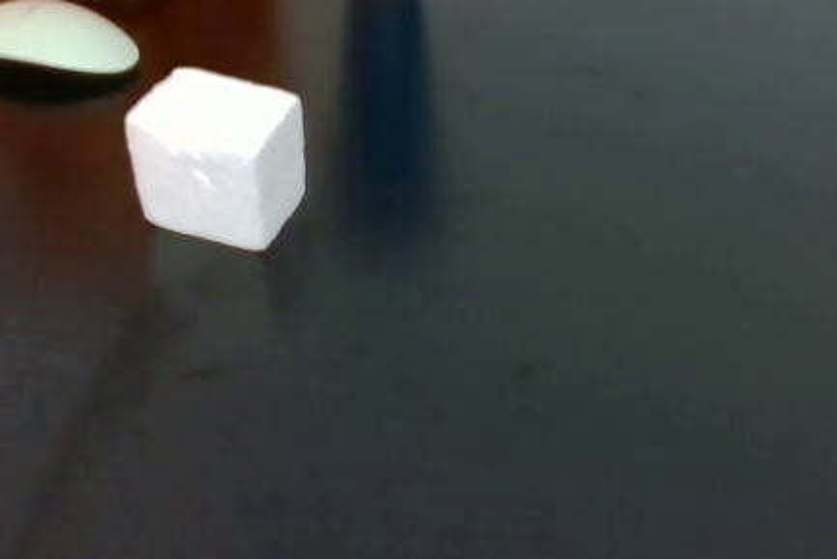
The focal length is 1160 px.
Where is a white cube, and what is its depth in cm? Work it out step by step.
Position in the image: (217, 142)
Edge pixels: (195, 234), (233, 78)
Span in the image = sqrt((233 - 195)**2 + (234 - 78)**2) = 161 px
Real span ~ 3.6 cm
Depth = focal length * real span / span in the image = 1160 * 3.6 / 161 = 25.9 cm
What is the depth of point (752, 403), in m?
0.240
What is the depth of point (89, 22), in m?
0.306
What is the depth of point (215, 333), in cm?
23.7
